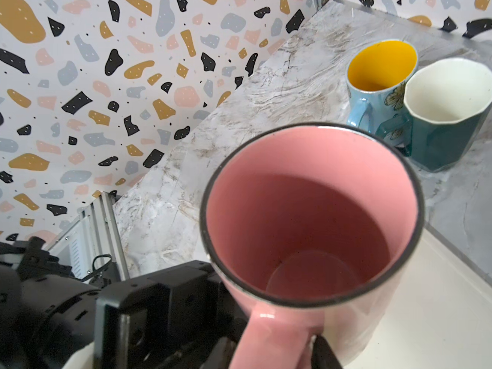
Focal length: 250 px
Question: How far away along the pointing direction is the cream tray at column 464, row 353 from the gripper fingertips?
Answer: 10.8 centimetres

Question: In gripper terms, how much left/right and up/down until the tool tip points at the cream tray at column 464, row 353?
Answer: 20.4 centimetres to the right; 16.1 centimetres down

